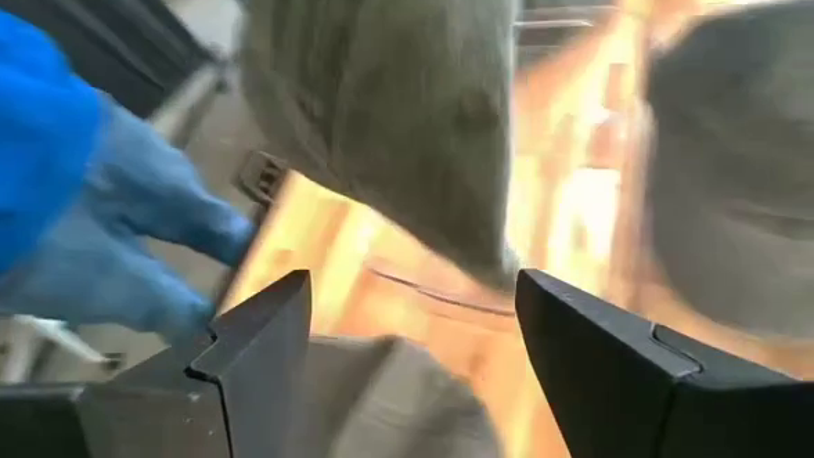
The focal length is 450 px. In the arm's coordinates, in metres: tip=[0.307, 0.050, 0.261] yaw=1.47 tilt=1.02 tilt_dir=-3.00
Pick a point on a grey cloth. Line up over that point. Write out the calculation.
Grey cloth: pixel (733, 79)
Going straight down, the gripper lands at: (529, 440)
Gap right in the image ≈ 0.144 m
Gap up in the image ≈ 0.139 m
Image right, in the arm's axes = (cos(yaw), sin(yaw)) = (cos(1.47), sin(1.47)) = (0.101, 0.995)
Image up, in the arm's axes = (-sin(yaw), cos(yaw)) = (-0.995, 0.101)
Move = gap right × image right + gap up × image up = 0.144 × (0.101, 0.995) + 0.139 × (-0.995, 0.101) = (-0.124, 0.157) m
Target = tip + move = (0.307, 0.050) + (-0.124, 0.157) = (0.183, 0.207) m
Distance to move = √((-0.124)² + 0.157²) = 0.200 m
Lined up to begin with (within 0.02 m)? 0.200 ≥ 0.02, so no
